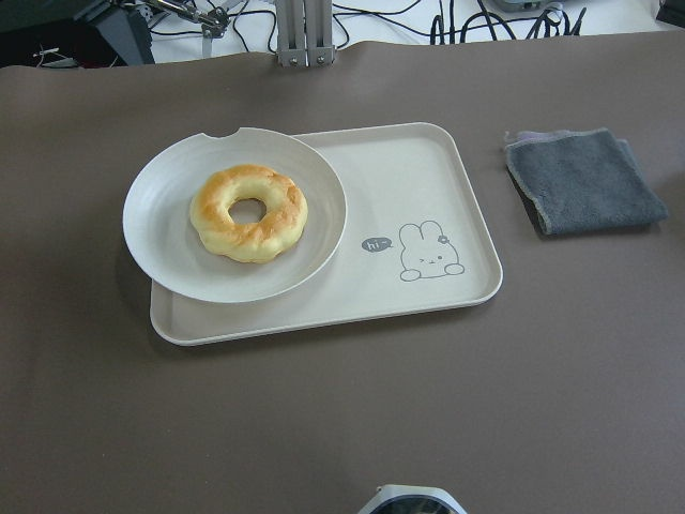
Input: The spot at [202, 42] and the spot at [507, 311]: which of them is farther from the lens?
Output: spot at [202, 42]
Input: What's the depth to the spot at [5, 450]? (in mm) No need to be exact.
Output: 371
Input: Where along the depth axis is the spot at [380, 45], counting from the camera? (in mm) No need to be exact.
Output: 629
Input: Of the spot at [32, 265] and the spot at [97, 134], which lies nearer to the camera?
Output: spot at [32, 265]
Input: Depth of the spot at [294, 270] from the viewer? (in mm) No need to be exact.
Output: 446
